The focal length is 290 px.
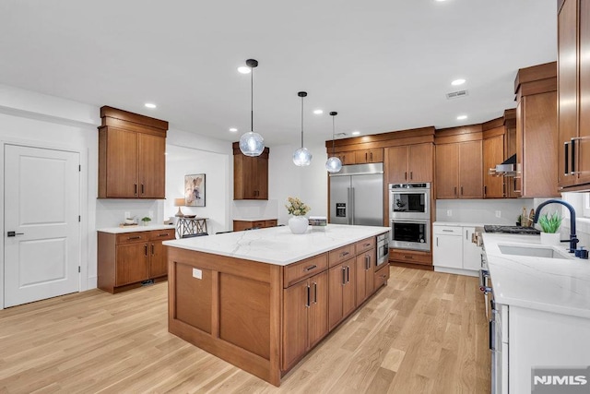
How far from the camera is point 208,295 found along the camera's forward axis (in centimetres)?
239

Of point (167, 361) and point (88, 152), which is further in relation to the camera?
point (88, 152)

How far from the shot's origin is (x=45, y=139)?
3.72 m

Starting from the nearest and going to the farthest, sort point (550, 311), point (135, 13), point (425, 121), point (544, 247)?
1. point (550, 311)
2. point (135, 13)
3. point (544, 247)
4. point (425, 121)

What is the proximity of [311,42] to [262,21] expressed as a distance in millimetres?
463

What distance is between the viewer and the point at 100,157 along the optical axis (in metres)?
4.12

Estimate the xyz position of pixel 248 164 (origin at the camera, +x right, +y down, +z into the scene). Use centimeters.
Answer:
(-107, -74, 659)

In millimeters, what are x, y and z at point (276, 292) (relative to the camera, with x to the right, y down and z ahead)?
(-130, 655, 1973)

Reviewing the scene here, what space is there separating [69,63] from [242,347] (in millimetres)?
3043

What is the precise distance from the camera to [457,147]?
5.05 meters

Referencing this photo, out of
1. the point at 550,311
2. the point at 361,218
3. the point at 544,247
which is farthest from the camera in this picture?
the point at 361,218

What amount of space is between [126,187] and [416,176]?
4812mm

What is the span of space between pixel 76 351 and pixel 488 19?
4159 mm

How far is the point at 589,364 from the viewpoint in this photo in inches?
42.9

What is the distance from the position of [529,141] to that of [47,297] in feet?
19.2

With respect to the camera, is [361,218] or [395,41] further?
[361,218]

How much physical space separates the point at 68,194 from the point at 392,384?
14.6 feet

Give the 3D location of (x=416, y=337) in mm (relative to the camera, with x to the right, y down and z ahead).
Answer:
(1132, 1309, 2670)

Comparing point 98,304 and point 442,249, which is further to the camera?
point 442,249

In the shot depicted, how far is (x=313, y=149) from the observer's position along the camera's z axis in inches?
261

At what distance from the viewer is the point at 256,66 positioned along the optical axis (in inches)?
109

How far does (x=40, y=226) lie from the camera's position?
12.0 feet

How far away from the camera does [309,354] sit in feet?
7.77
